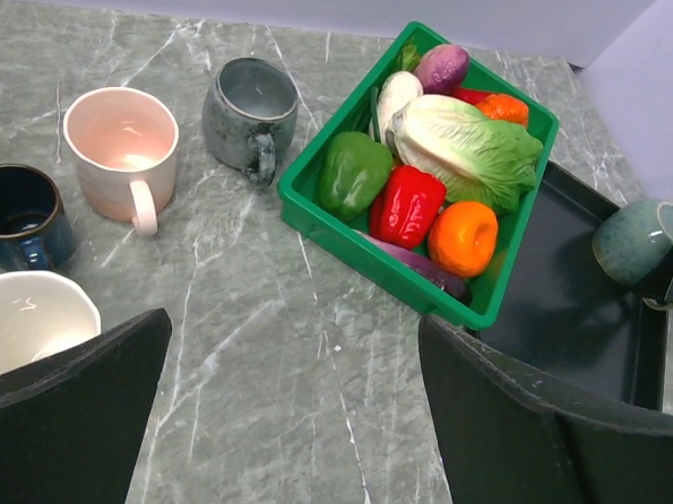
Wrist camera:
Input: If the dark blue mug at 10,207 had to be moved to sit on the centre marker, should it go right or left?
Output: Right
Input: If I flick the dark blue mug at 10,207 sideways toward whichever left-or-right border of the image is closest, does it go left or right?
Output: Left
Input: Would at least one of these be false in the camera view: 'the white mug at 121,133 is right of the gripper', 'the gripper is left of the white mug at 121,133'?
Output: Yes
